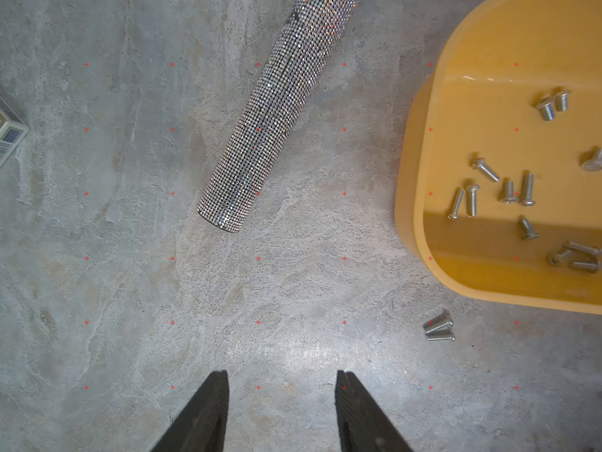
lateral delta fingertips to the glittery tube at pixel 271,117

0.9 cm left.

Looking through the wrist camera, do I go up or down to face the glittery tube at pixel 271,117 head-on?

Up.

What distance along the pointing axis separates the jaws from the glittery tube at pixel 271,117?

~13.0 cm.

